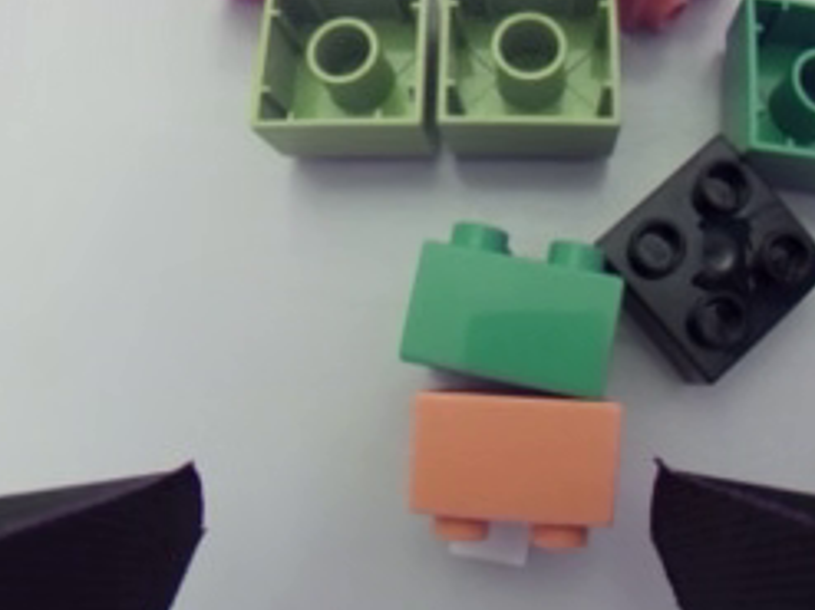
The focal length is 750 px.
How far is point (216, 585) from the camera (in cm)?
14.5
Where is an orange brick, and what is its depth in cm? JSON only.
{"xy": [513, 459], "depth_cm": 10.9}
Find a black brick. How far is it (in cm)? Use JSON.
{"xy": [714, 258], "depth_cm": 12.1}
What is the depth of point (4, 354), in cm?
15.9
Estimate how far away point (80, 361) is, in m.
0.156
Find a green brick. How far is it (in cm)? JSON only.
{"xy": [513, 305], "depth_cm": 11.2}
